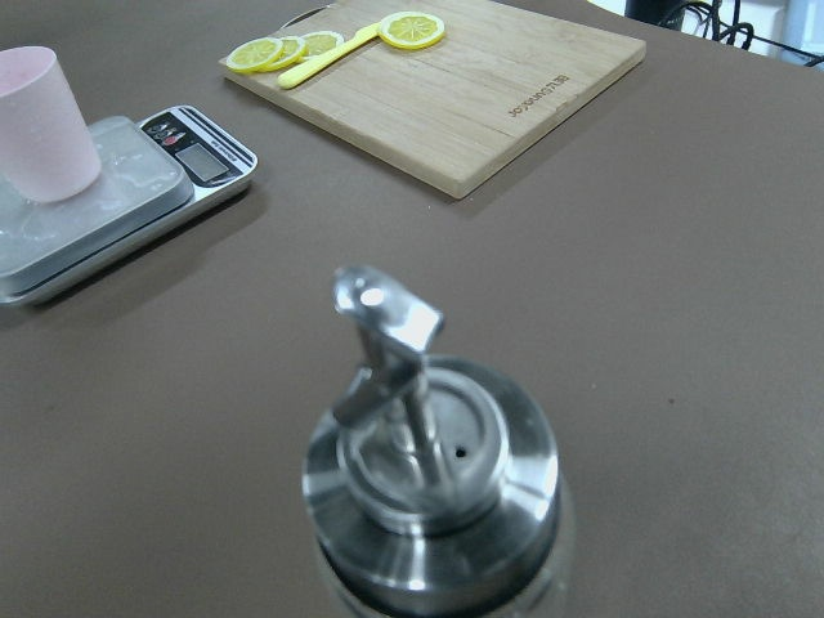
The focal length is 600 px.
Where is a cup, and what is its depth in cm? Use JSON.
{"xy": [49, 160], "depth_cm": 39.1}
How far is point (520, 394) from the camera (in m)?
0.13
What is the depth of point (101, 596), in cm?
27.1
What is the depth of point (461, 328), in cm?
34.7
